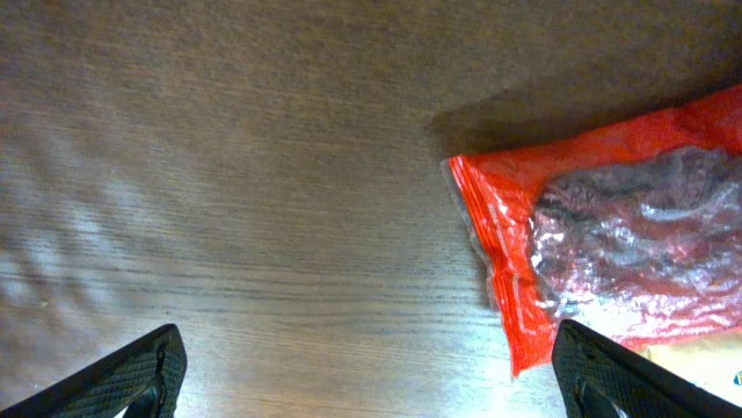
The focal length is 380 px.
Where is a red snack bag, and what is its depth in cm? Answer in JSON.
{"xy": [604, 214], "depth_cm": 13.7}
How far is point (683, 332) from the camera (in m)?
0.152
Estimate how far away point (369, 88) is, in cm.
14.7
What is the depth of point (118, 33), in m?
0.139
